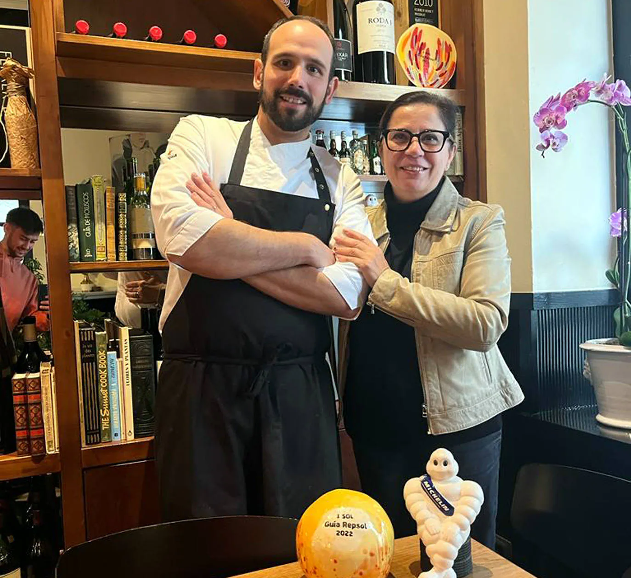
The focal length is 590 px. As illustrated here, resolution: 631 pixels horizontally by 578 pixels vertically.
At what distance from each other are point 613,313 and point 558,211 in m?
0.37

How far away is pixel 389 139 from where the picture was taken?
1.46m

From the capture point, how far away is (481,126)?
2045mm

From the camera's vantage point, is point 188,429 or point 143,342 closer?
point 188,429

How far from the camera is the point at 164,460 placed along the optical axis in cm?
134

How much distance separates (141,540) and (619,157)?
74.5 inches

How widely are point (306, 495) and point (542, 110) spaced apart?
1251mm

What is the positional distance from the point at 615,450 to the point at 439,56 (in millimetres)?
1369

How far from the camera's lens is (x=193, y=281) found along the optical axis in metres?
1.31

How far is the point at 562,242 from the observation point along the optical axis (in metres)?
1.96

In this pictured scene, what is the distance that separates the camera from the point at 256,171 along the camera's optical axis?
4.50 ft

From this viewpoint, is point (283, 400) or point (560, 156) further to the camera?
point (560, 156)

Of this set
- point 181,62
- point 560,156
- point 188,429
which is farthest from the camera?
point 560,156

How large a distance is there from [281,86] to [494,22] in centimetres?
105

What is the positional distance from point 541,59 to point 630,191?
20.5 inches

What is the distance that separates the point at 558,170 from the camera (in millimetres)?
1939

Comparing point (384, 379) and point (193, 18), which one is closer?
point (384, 379)

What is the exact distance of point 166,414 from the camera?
1.34 metres

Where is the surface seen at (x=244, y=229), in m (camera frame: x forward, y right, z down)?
(1.23, -0.15, -0.12)

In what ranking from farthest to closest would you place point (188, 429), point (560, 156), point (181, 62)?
point (560, 156) → point (181, 62) → point (188, 429)

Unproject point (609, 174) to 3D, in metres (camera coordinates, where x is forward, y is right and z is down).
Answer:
(2.01, 1.00, -0.39)

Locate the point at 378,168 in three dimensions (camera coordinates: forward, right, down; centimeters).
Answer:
(203, 22, -41)

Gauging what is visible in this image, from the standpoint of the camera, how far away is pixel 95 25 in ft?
5.88
